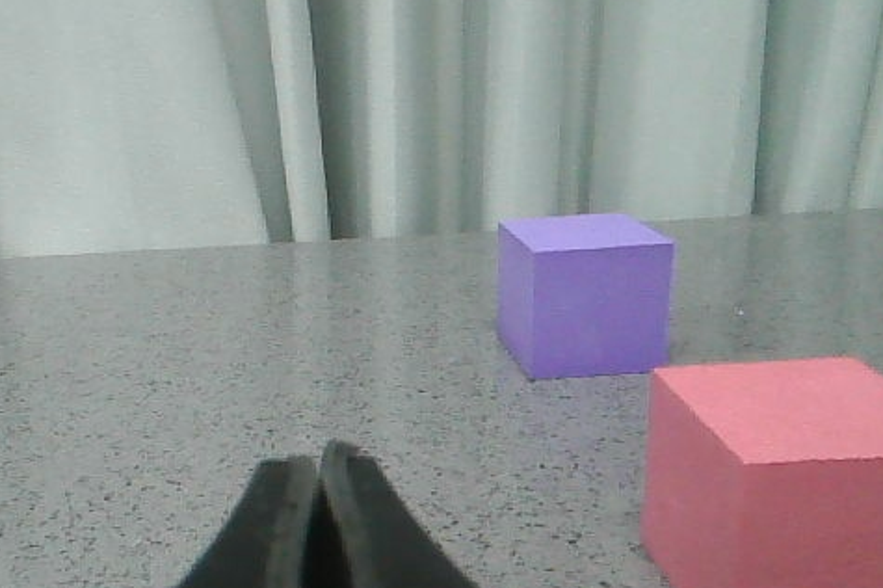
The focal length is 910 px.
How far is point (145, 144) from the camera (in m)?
0.639
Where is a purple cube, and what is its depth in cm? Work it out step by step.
Position in the image: (586, 293)
Edge pixels: (497, 296), (670, 296)
Apparent size = 670 - 497 = 173 px
Real size ≈ 8.1 cm
Depth = focal length * real size / apparent size = 910 * 8.1 / 173 = 42.6 cm
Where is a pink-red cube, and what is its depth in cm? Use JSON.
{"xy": [787, 505], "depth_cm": 21.7}
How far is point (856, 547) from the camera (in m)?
0.221
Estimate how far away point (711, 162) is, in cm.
65.8
